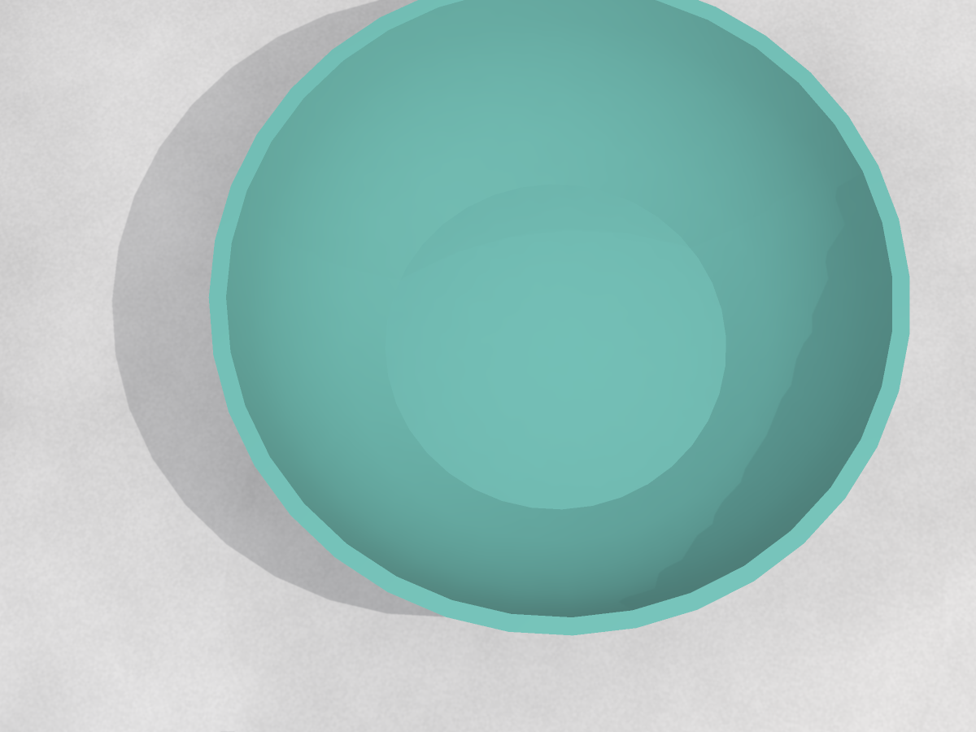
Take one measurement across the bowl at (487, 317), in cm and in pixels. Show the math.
True size ≈ 12.0 cm
Edge pixels: (211, 317), (908, 317)
Size in pixels = 908 - 211 = 697 px
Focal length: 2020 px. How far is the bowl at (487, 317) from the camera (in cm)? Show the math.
Depth = focal length × true size / size in pixels = 2020 × 12.0 / 697 = 34.8 cm
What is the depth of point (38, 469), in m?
0.378
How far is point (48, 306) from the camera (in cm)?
38.8
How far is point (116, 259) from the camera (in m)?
0.390
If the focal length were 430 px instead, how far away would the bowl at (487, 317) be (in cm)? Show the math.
Depth = focal length × true size / size in pixels = 430 × 12.0 / 697 = 7.4 cm
